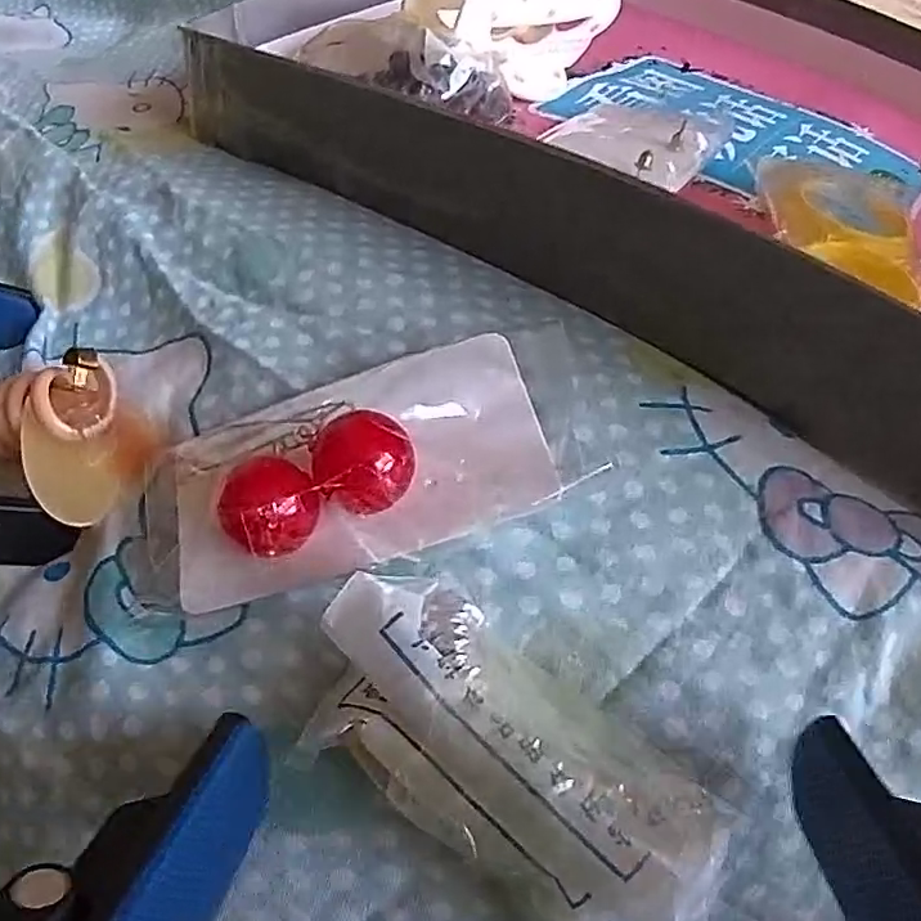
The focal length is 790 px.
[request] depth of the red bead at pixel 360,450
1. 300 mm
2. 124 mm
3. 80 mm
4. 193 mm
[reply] 2.
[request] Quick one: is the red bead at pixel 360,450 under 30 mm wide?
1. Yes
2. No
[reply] 1.
